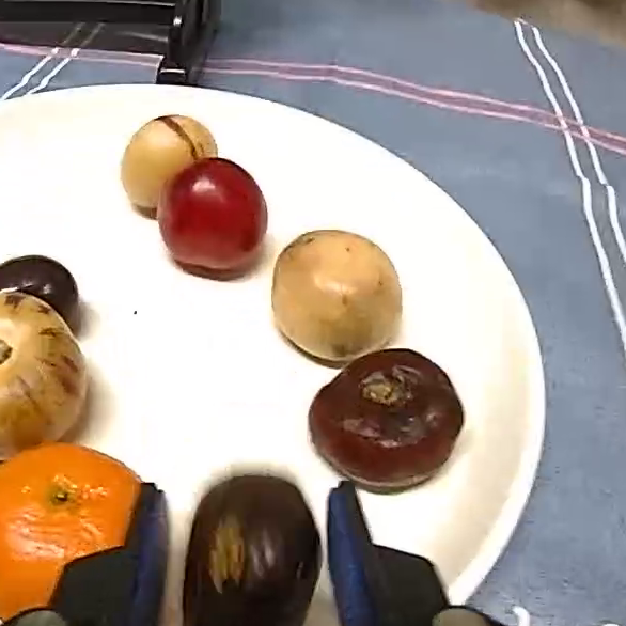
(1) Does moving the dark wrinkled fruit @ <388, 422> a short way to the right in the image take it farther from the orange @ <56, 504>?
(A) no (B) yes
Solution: B
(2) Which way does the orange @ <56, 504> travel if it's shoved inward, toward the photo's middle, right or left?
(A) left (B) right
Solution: B
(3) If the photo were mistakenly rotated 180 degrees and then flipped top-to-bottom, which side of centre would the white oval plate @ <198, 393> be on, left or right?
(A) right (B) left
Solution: A
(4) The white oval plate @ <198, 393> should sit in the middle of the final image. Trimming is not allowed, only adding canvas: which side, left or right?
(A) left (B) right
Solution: A
